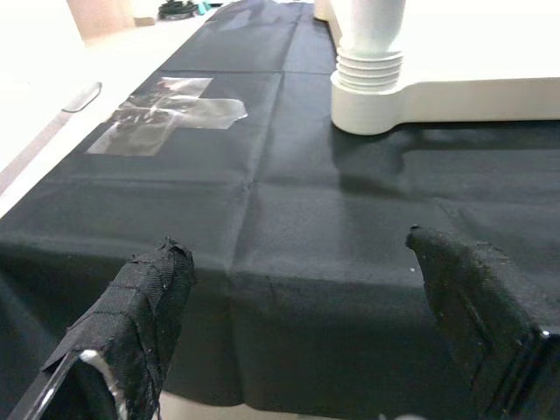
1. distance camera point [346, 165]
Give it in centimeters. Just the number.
27.2
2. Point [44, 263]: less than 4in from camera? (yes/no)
No.
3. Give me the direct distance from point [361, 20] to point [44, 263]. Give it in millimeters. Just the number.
270
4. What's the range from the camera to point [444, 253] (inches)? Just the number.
3.3
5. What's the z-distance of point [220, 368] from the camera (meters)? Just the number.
0.241
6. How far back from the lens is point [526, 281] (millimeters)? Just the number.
70
